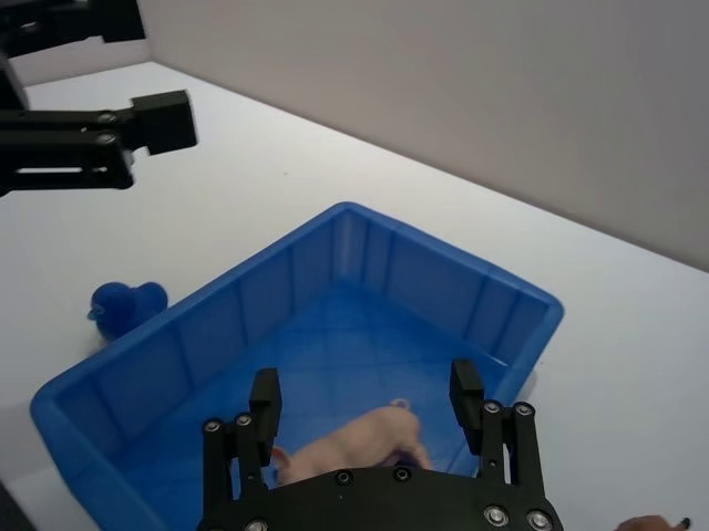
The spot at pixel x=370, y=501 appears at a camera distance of 10.4 cm.
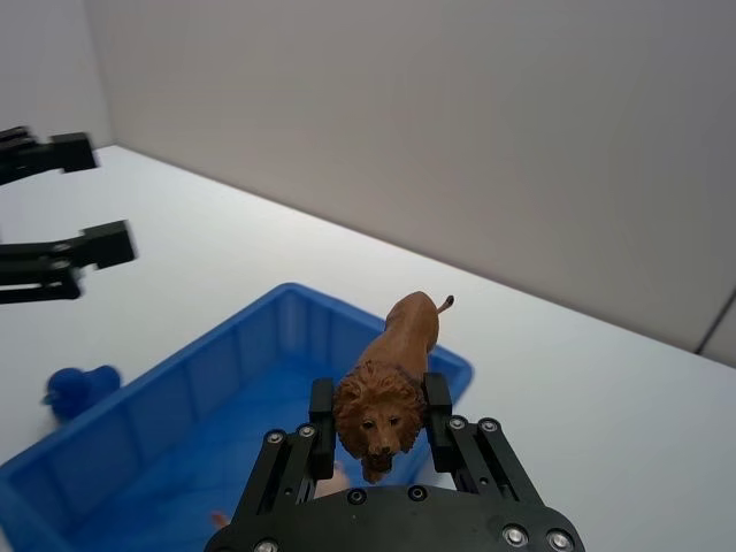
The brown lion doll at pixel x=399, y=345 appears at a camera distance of 17.3 cm.
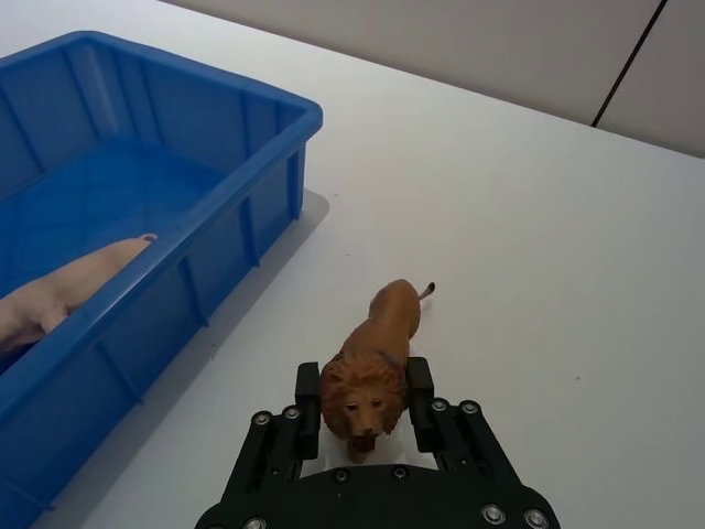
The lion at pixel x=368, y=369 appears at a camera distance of 15.6 cm.
